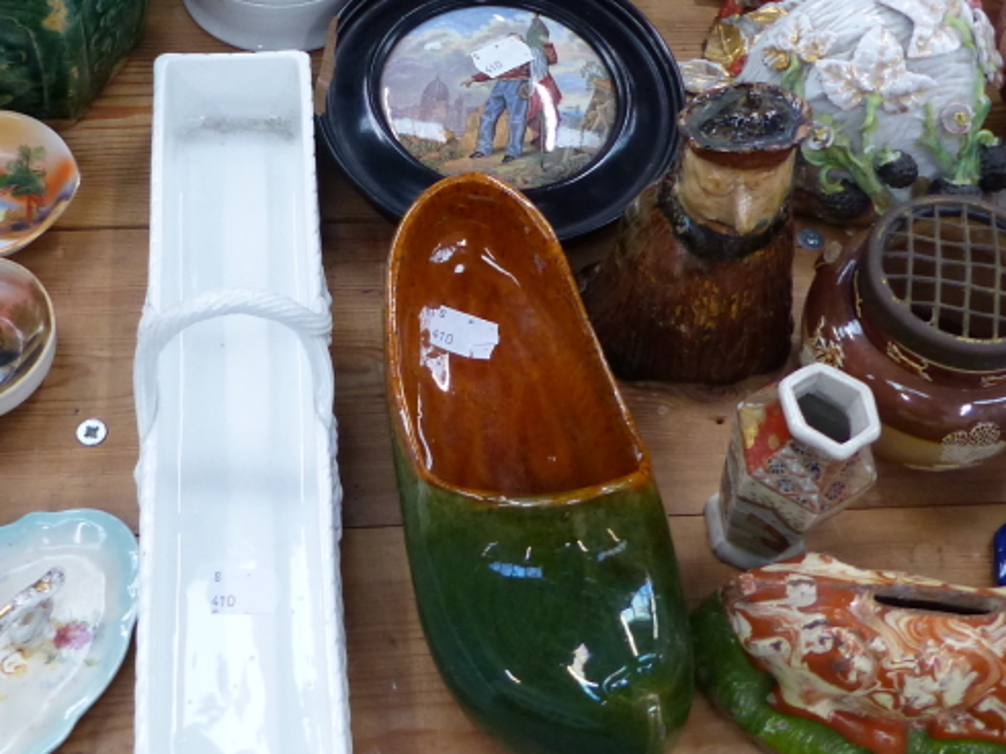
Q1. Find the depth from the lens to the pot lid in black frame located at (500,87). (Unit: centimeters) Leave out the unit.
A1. 74.1

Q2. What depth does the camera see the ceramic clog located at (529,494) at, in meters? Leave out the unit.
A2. 0.602

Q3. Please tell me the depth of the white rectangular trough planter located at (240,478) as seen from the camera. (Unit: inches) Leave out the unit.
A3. 25.5

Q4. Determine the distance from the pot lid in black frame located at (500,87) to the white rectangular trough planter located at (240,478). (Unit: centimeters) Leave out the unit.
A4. 20.5

